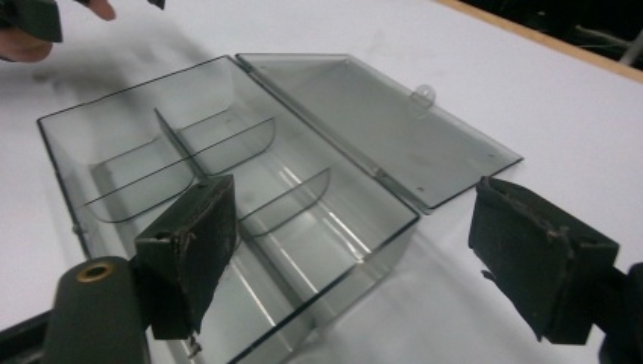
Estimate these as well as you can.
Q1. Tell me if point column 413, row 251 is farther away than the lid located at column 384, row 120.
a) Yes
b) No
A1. b) No

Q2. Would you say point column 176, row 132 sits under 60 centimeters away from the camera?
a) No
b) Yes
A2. b) Yes

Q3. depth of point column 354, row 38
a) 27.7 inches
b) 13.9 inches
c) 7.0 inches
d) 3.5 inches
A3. b) 13.9 inches

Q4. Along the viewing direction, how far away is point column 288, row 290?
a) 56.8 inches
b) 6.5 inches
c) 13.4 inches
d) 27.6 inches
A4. b) 6.5 inches

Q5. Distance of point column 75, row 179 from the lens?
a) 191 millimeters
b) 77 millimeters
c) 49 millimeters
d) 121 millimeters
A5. a) 191 millimeters

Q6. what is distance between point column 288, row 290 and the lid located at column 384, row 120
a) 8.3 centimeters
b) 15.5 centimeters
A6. b) 15.5 centimeters

